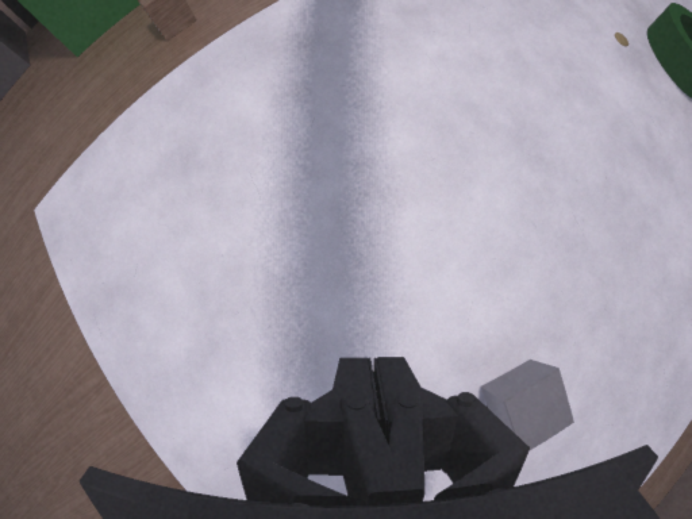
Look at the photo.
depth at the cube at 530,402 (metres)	0.158
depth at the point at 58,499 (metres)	0.878
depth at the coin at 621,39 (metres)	0.226
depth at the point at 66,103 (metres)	1.097
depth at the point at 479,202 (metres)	0.211
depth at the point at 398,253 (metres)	0.209
